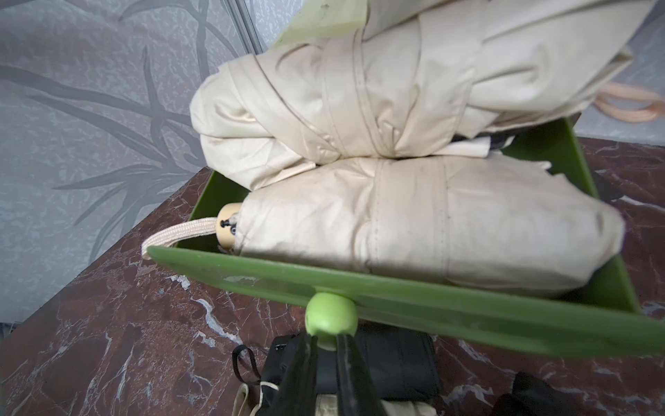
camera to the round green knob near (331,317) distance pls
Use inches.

~3.5 inches.

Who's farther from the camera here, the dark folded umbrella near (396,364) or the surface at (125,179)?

The surface at (125,179).

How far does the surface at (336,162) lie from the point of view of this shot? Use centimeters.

~12.0 centimeters.

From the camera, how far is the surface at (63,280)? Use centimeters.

~46.8 centimeters.

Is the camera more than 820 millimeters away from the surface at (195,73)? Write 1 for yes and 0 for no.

0

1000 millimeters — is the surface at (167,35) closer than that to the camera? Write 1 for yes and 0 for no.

1

